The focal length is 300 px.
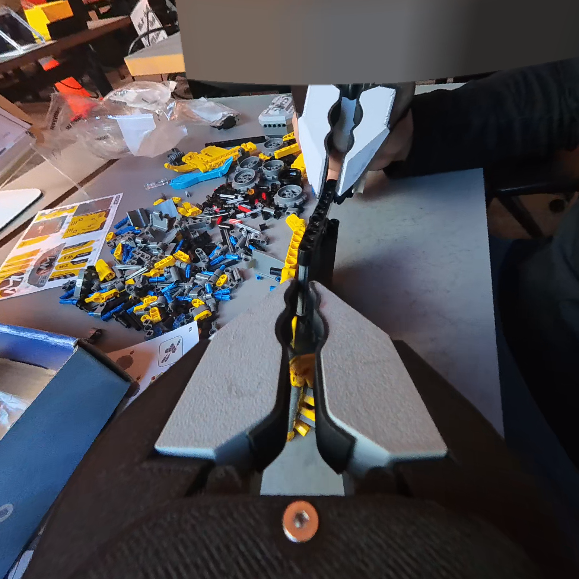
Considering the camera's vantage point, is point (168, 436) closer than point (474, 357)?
Yes

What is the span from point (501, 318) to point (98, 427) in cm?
36.2

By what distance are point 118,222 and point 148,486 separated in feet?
1.375

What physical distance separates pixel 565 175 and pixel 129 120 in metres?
0.578

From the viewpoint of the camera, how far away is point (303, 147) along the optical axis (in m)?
0.220

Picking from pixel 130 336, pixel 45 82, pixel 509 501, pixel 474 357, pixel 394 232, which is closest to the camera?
pixel 509 501

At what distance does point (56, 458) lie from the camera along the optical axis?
0.584ft

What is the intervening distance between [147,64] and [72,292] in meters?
0.659

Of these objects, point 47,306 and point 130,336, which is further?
point 47,306

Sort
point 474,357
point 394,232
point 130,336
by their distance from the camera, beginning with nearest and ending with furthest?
point 474,357
point 130,336
point 394,232

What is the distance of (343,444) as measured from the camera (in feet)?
0.215

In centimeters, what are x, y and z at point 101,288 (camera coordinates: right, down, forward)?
(-19.4, 0.1, 32.5)

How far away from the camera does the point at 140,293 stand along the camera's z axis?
30.0 centimetres

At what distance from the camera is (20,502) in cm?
16.1

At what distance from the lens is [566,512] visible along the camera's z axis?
192mm

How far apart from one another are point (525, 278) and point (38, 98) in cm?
526.4

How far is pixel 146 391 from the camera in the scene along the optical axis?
7.8cm

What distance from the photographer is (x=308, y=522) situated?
48 mm

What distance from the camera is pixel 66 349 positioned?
199 millimetres

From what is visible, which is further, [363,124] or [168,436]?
[363,124]

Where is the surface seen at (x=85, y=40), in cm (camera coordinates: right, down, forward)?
(-103.1, -125.7, 169.9)

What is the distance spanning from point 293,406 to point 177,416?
0.309 ft

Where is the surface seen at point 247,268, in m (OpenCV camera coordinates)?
(-0.042, -0.019, 0.312)
